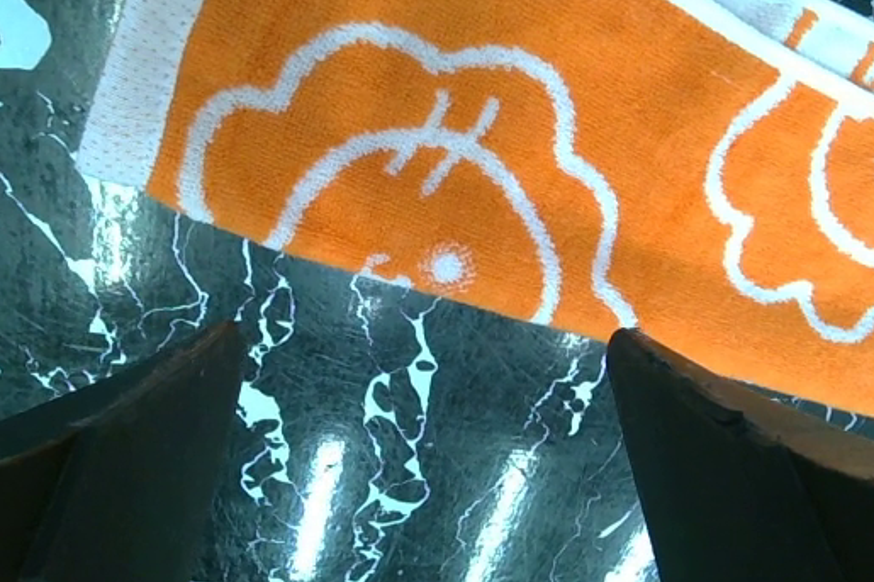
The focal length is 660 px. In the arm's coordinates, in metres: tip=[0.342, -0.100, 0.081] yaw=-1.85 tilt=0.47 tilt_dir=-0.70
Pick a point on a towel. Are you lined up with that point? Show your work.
Towel: pixel (403, 63)
Going straight down, the gripper lands at: (389, 243)
Gap right in the image ≈ 0.004 m
Gap up in the image ≈ 0.051 m
Image right, in the arm's axes = (cos(yaw), sin(yaw)) = (cos(-1.85), sin(-1.85)) = (-0.276, -0.961)
Image up, in the arm's axes = (-sin(yaw), cos(yaw)) = (0.961, -0.276)
Move = gap right × image right + gap up × image up = 0.004 × (-0.276, -0.961) + 0.051 × (0.961, -0.276) = (0.048, -0.018) m
Goal = tip + move = (0.342, -0.100) + (0.048, -0.018) = (0.390, -0.118) m
Distance to move = √(0.048² + (-0.018)²) = 0.051 m
Lined up (within 0.02 m)? 0.051 ≥ 0.02, so no
